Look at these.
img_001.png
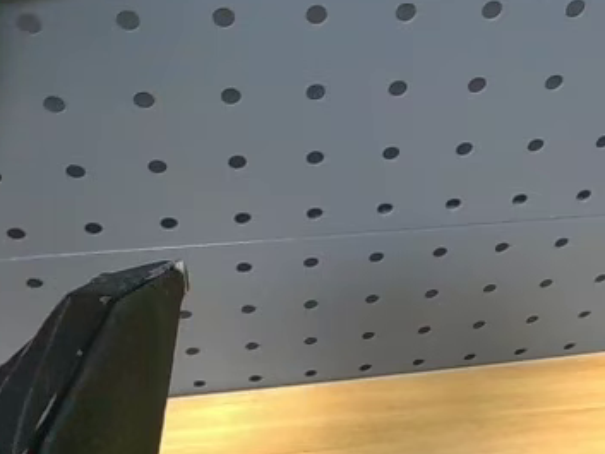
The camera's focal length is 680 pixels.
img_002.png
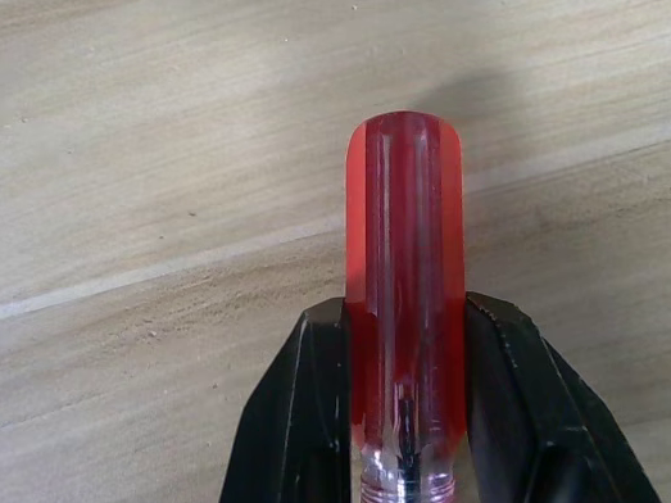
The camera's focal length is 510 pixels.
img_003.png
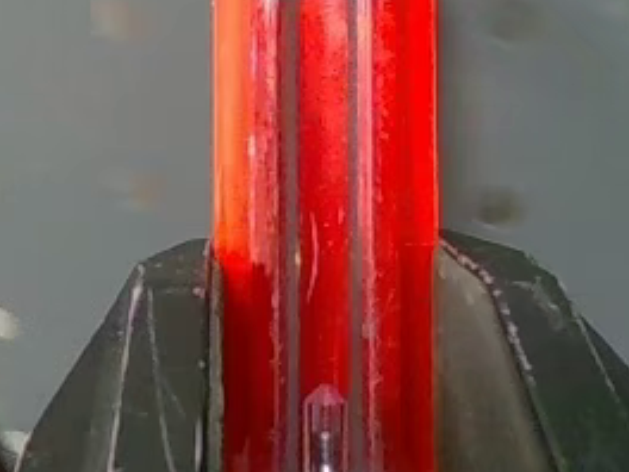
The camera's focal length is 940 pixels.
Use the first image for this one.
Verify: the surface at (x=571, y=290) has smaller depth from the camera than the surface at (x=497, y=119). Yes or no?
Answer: No.
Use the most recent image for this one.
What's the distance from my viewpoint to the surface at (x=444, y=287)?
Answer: 9.6 centimetres.
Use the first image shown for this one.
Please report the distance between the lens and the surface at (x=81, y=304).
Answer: 8.3 centimetres.
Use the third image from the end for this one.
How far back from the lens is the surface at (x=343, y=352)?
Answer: 29.7 centimetres.
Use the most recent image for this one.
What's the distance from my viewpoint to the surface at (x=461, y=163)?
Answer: 13.7 centimetres.
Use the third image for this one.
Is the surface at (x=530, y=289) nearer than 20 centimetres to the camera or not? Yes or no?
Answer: Yes.
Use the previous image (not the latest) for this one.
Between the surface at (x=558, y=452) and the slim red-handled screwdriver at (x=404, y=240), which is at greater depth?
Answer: The slim red-handled screwdriver at (x=404, y=240).
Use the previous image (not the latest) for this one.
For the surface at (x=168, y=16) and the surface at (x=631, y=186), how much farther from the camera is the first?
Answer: 2.2 centimetres.
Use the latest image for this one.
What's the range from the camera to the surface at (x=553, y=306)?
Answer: 8.4 centimetres.
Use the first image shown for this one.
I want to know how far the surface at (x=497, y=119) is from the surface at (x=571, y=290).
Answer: 10.1 centimetres.
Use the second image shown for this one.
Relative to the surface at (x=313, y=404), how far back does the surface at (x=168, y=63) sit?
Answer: 5.6 centimetres.
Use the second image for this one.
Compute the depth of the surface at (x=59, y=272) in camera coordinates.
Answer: 12.3 centimetres.
